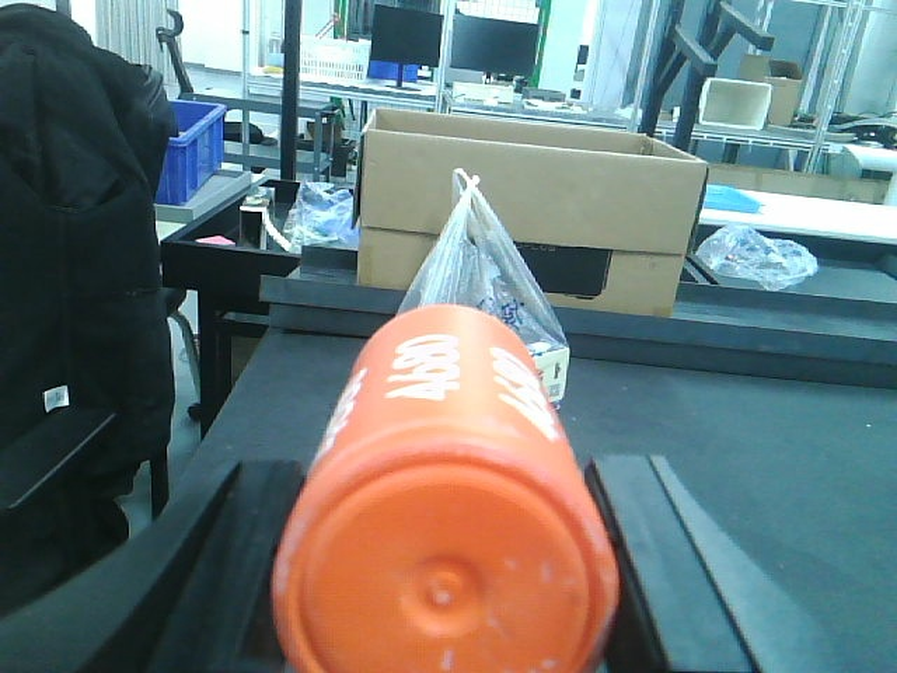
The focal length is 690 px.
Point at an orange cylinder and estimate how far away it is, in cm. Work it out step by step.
Location: (446, 547)
Opposite edges: (303, 488), (585, 488)
Apparent span = 585 − 303 = 282 px
Real span ≈ 3.6 cm
Distance = focal length × real span ÷ apparent span = 690 × 3.6 ÷ 282 = 8.8 cm
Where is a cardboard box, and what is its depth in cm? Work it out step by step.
Location: (599, 204)
Opposite edges: (360, 194), (692, 228)
Apparent span = √((692 − 360)² + (228 − 194)²) = 334 px
Real span ≈ 44.7 cm
Distance = focal length × real span ÷ apparent span = 690 × 44.7 ÷ 334 = 92.3 cm
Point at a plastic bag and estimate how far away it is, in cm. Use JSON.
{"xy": [736, 251], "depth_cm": 160.1}
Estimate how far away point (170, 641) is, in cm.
7.3
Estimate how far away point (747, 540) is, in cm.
65.3
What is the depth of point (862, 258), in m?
1.887
